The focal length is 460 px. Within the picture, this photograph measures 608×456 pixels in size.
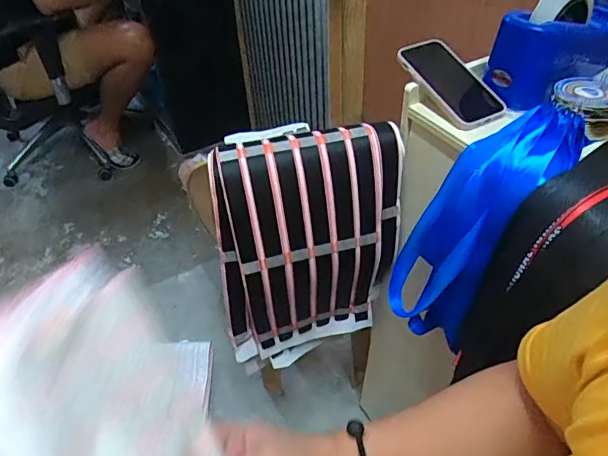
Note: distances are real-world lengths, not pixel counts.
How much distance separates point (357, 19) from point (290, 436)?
95.2 centimetres

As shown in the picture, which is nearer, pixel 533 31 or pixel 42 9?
pixel 533 31

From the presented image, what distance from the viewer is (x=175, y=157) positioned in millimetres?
1872

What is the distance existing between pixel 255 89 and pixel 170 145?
479 millimetres

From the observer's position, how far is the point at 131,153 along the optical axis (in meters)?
1.806

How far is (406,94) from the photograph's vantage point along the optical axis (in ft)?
1.960

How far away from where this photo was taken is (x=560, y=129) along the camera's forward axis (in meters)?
0.504

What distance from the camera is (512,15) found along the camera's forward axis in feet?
1.806

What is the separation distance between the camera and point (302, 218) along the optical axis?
631 mm

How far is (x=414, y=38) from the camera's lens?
3.886 feet

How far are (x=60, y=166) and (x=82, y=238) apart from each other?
1.243 feet

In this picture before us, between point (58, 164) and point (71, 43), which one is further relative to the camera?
point (58, 164)

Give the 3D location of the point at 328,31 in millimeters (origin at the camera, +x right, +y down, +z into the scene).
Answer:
(57, -458, 1081)

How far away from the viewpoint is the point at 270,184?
60.3cm

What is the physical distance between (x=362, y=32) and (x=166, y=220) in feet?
2.945

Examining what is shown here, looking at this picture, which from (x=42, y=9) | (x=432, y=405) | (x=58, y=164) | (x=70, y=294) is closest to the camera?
(x=70, y=294)

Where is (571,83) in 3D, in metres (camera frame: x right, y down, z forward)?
(0.318, -0.172, 0.553)

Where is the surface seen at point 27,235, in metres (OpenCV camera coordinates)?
(-0.920, 0.026, 1.545)

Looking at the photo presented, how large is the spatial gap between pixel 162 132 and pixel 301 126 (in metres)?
0.963

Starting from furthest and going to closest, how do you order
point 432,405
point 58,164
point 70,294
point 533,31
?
point 58,164
point 533,31
point 432,405
point 70,294

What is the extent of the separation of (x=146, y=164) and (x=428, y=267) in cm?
150.5

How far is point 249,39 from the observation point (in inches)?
57.50
